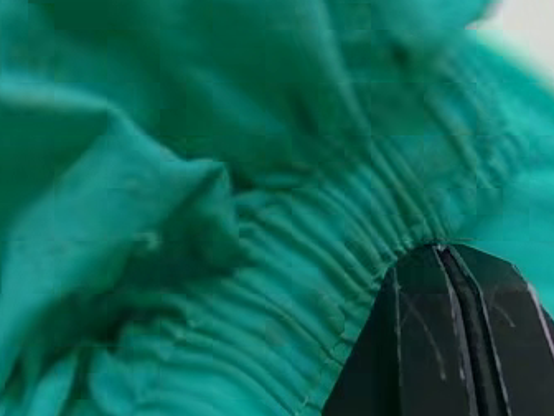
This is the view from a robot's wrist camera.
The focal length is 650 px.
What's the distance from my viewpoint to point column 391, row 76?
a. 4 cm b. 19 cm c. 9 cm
c.

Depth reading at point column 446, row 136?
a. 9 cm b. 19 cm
a.

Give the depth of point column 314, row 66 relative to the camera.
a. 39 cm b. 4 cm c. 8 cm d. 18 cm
c.

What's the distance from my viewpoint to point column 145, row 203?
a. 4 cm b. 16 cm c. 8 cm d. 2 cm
c.

